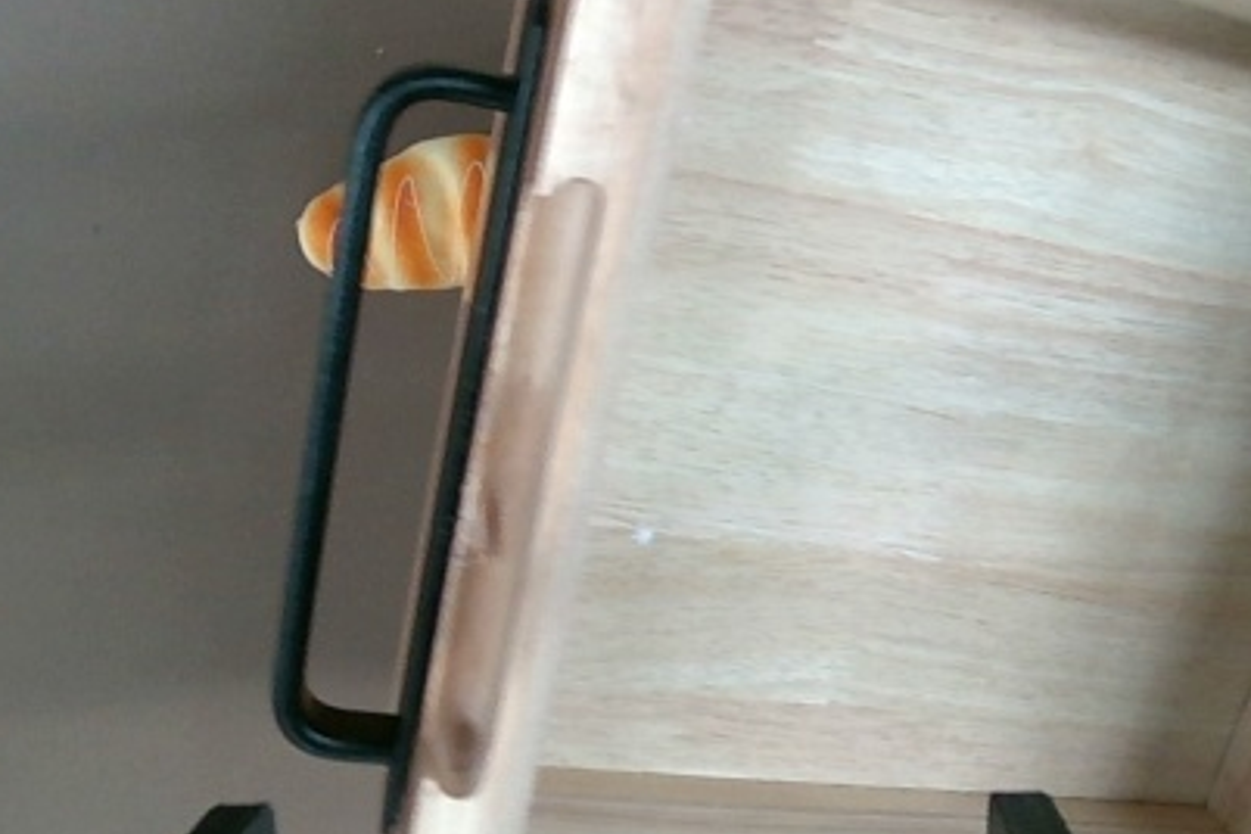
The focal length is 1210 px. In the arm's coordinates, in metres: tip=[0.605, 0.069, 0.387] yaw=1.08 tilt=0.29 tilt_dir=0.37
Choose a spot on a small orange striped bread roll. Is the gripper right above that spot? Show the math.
Small orange striped bread roll: pixel (434, 185)
Where the gripper would land: (561, 508)
Gap right in the picture: about -0.020 m
Gap up in the picture: about 0.011 m
Picture right, in the arm's axes = (cos(yaw), sin(yaw)) = (cos(1.08), sin(1.08)) = (0.471, 0.882)
Picture up, in the arm's axes = (-sin(yaw), cos(yaw)) = (-0.882, 0.471)
Move = gap right * picture right + gap up * picture up = -0.020 * (0.471, 0.882) + 0.011 * (-0.882, 0.471) = (-0.019, -0.012) m
Target = tip + move = (0.605, 0.069) + (-0.019, -0.012) = (0.586, 0.057) m
Distance to move = sqrt((-0.019)^2 + (-0.012)^2) = 0.022 m
Lined up (within 0.02 m)? 0.022 >= 0.02, so no
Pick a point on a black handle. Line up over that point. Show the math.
Black handle: pixel (322, 729)
Where the gripper would land: (561, 508)
Gap right in the picture: about -0.056 m
Gap up in the picture: about -0.071 m
Picture right, in the arm's axes = (cos(yaw), sin(yaw)) = (cos(1.08), sin(1.08)) = (0.471, 0.882)
Picture up, in the arm's axes = (-sin(yaw), cos(yaw)) = (-0.882, 0.471)
Move = gap right * picture right + gap up * picture up = -0.056 * (0.471, 0.882) + (-0.071) * (-0.882, 0.471) = (0.036, -0.083) m
Target = tip + move = (0.605, 0.069) + (0.036, -0.083) = (0.641, -0.014) m
Distance to move = sqrt(0.036^2 + (-0.083)^2) = 0.090 m
Lined up to begin with (within 0.02 m)? 0.090 >= 0.02, so no
